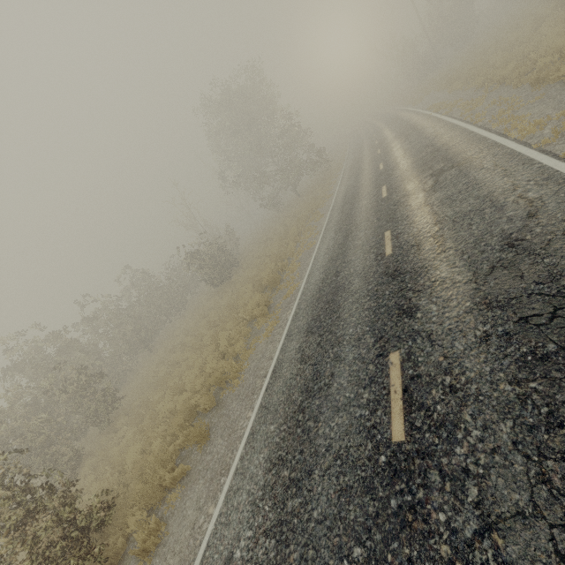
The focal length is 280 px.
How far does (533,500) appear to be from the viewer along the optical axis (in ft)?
7.93

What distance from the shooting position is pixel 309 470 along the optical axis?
13.8 ft

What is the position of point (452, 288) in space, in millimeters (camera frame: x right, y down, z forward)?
(2994, 101, 4977)

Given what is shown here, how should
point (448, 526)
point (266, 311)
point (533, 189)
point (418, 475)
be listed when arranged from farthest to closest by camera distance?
point (266, 311)
point (533, 189)
point (418, 475)
point (448, 526)

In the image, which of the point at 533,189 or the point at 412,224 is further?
the point at 412,224

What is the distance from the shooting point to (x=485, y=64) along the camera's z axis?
16.5 m

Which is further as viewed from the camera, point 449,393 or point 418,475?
point 449,393

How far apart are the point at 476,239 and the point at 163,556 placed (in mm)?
8596

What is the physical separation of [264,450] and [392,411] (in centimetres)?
268

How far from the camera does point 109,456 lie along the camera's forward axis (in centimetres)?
1157

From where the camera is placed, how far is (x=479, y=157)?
8.27 meters

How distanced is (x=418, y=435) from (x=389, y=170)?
13.3 meters

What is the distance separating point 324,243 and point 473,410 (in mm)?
10118

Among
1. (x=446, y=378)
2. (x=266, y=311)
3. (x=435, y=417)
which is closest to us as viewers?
(x=435, y=417)

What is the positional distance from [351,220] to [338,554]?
1106 cm

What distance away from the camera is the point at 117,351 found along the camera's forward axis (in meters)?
22.2

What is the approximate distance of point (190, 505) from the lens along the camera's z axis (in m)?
5.99

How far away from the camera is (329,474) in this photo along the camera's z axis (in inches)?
155

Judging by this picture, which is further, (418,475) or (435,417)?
(435,417)

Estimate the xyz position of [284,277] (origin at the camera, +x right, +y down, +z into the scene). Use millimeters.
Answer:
(107, -236, 13734)

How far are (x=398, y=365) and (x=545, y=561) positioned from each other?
2.49 meters

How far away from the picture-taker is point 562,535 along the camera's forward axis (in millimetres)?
2180

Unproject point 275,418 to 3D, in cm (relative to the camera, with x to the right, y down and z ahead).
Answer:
(-14, 278, 580)
